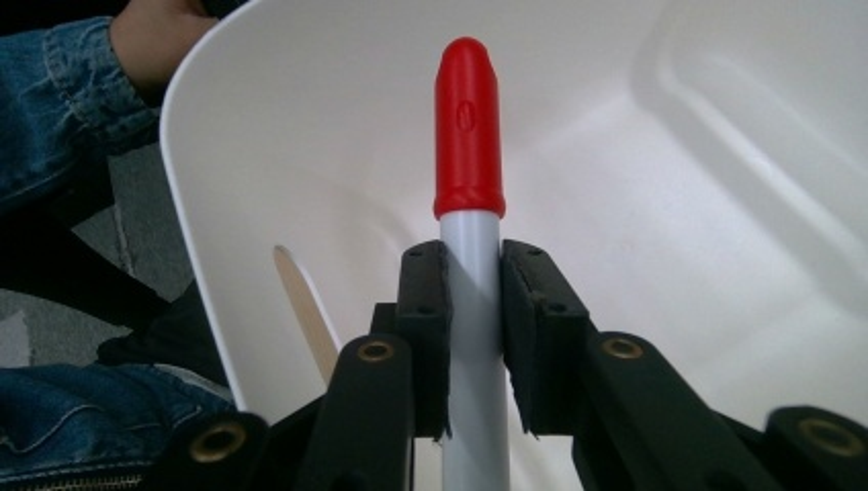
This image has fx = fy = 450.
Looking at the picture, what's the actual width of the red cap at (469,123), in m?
0.014 m.
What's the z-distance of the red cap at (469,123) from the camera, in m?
0.097 m.
